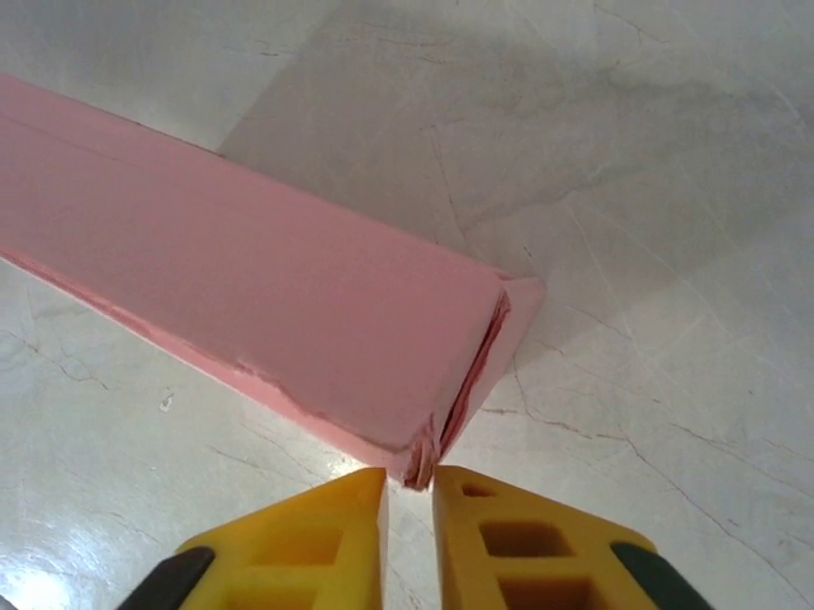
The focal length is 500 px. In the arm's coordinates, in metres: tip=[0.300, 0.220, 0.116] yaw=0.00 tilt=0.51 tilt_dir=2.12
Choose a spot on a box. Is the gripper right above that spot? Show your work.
Box: at (255, 292)
Spot straight below the gripper: (482, 390)
Error right in the image: about -0.032 m
Error up in the image: about 0.038 m
Image right, in the arm's axes = (cos(yaw), sin(yaw)) = (cos(0.00), sin(0.00)) = (1.000, 0.000)
Image up, in the arm's axes = (-sin(yaw), cos(yaw)) = (0.000, 1.000)
Move = error right * image right + error up * image up = -0.032 * (1.000, 0.000) + 0.038 * (0.000, 1.000) = (-0.032, 0.038) m
Goal = tip + move = (0.300, 0.220) + (-0.032, 0.038) = (0.268, 0.258) m
Length of the move = sqrt((-0.032)^2 + 0.038^2) = 0.050 m
Lined up (within 0.02 m)? 0.050 >= 0.02, so no
